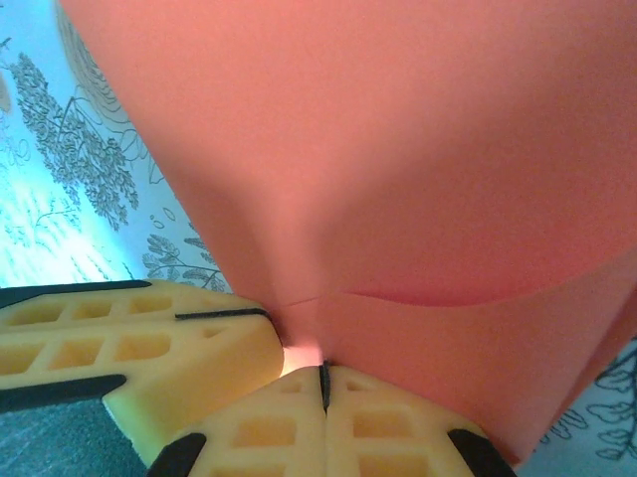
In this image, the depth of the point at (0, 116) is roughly 7.1 inches.
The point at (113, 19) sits 3.5 inches from the camera.
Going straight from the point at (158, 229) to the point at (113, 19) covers 2.3 inches.
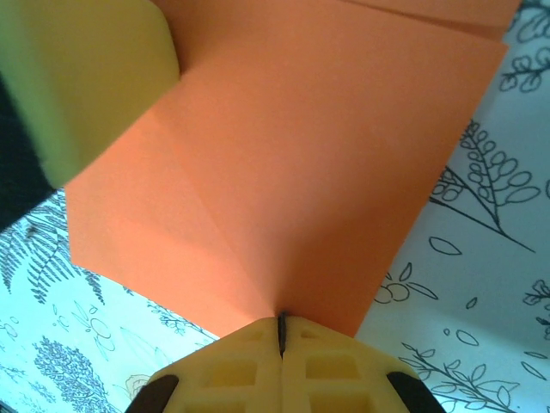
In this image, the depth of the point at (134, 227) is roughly 4.0 inches.
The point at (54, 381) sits 7.2 inches from the camera.
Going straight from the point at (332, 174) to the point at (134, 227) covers 2.6 inches.
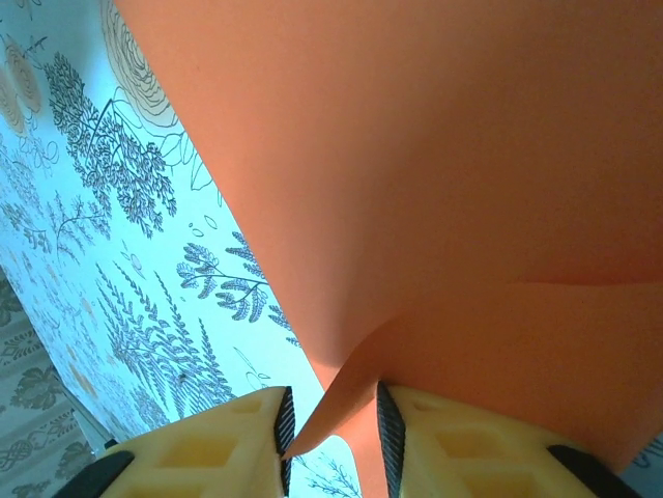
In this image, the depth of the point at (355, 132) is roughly 2.7 inches.
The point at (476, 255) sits 2.5 inches from the camera.
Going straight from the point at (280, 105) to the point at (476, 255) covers 1.8 inches.
